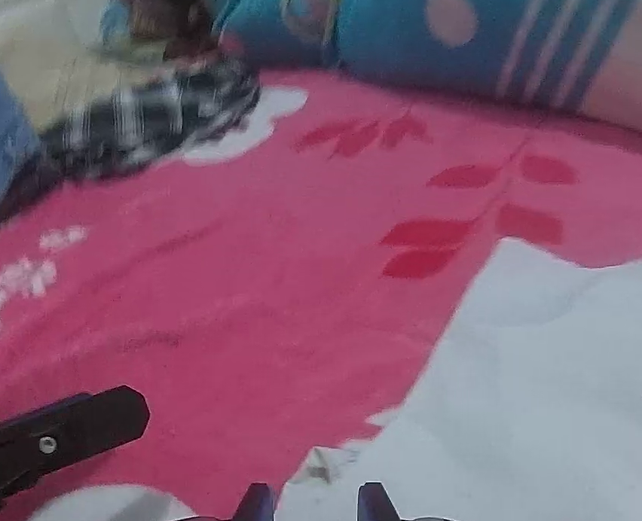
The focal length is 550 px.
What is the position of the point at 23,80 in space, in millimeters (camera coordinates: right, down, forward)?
(-366, -243, 617)

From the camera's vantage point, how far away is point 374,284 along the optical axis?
303 mm

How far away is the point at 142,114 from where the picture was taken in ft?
1.840

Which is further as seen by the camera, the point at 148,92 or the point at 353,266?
the point at 148,92

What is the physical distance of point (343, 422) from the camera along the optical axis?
0.223 m

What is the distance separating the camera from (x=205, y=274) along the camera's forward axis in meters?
0.335

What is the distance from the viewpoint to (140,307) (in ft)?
1.029

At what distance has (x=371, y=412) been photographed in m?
0.226

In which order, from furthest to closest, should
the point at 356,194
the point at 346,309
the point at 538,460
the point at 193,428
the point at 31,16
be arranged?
the point at 31,16 → the point at 356,194 → the point at 346,309 → the point at 193,428 → the point at 538,460

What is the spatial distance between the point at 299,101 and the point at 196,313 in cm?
37.7

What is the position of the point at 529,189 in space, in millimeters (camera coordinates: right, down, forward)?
(146, -54, 380)

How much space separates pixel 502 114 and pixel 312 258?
27.4 cm

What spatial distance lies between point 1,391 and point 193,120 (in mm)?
387

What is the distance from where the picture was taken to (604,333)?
0.217m

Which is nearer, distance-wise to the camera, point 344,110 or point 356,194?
point 356,194

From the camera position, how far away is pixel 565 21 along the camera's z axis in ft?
1.297

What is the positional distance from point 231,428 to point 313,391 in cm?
3.9

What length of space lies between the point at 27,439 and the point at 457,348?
0.172 m

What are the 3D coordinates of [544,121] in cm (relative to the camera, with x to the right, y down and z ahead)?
(19.6, -13.0, 46.7)

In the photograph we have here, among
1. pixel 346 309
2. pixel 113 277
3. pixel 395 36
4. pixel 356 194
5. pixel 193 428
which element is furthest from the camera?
pixel 395 36

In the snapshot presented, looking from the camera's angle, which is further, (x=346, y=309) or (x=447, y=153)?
(x=447, y=153)

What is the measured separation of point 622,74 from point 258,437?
386 millimetres

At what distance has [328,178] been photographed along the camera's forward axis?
1.417 ft
